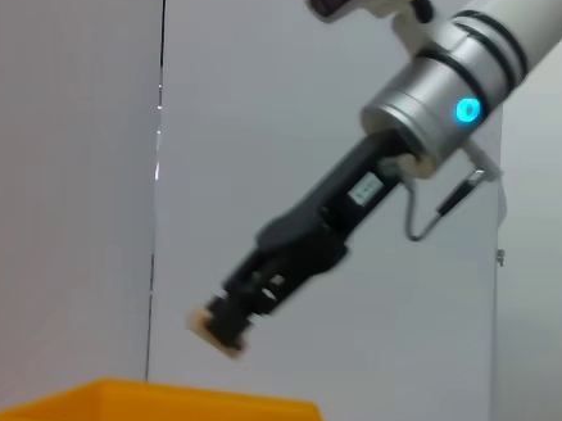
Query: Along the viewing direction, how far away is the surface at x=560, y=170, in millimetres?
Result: 2620 mm
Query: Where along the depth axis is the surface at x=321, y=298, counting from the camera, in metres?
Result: 0.888 m
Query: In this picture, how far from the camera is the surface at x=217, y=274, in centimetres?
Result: 92.4 cm
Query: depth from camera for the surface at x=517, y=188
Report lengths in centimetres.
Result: 266.2 cm
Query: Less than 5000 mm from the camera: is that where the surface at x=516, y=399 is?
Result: yes
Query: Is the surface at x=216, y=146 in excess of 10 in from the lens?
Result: yes
